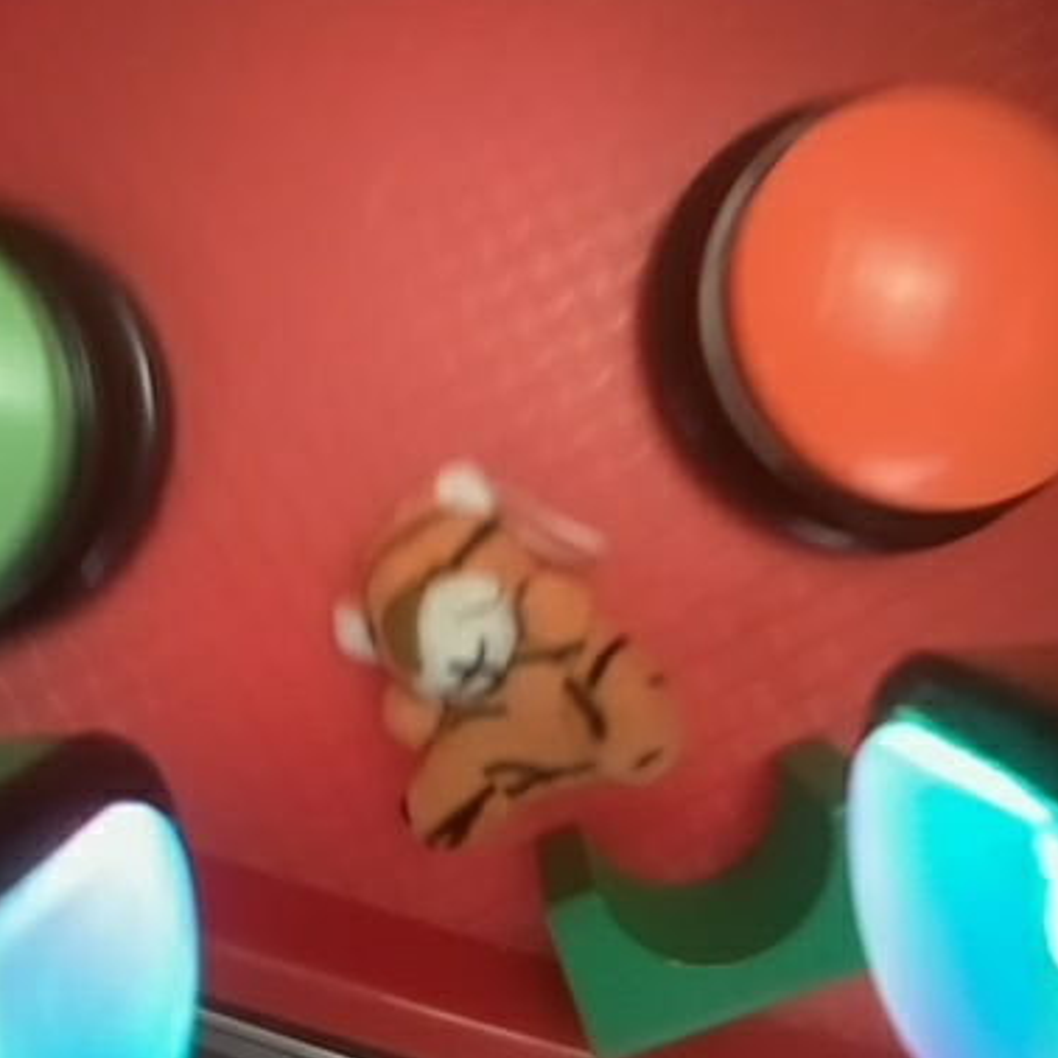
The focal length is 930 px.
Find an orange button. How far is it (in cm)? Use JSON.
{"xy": [930, 286], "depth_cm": 14.5}
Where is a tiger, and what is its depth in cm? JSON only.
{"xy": [522, 698], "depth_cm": 15.1}
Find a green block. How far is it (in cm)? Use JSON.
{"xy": [664, 964], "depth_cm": 15.1}
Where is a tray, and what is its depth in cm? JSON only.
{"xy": [379, 62], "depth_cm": 18.5}
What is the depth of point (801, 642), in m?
0.183
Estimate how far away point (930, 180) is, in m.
0.147
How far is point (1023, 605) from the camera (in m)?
0.186
